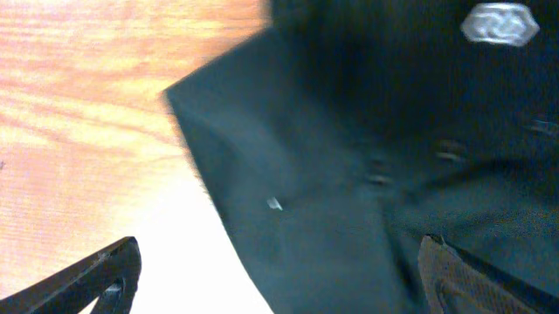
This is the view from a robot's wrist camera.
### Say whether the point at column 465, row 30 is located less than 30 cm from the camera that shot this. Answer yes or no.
Yes

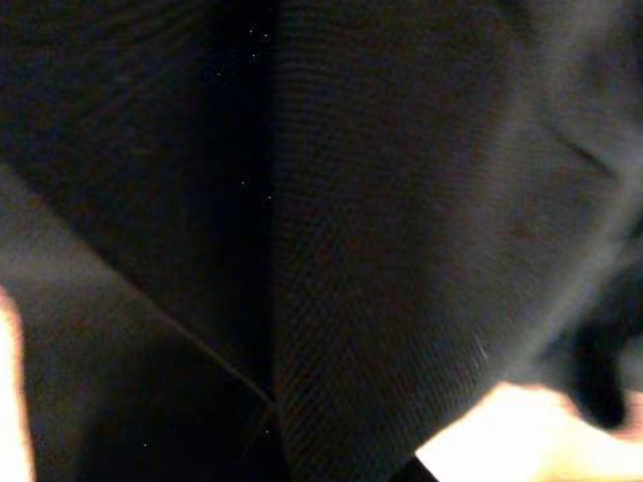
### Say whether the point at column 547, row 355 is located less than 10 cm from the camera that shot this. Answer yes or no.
No

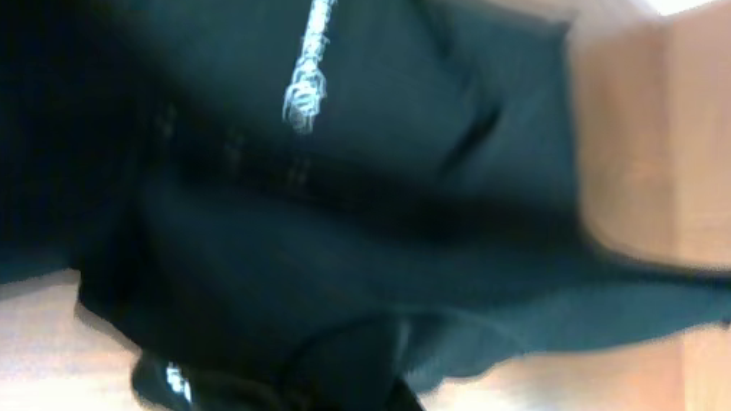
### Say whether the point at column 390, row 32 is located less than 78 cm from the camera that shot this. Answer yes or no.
Yes

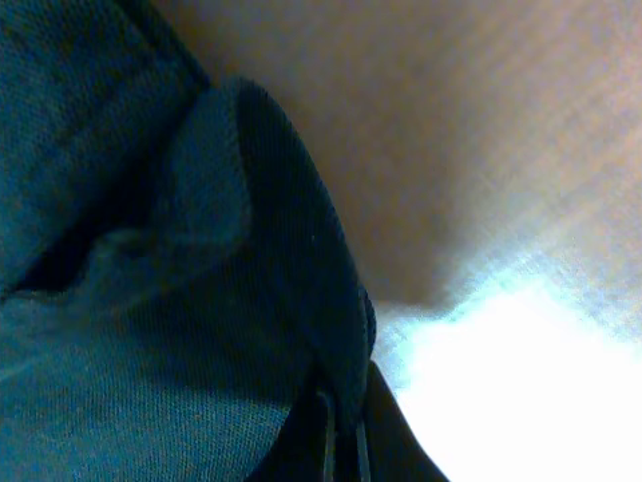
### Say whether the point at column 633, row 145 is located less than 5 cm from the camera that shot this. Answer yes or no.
No

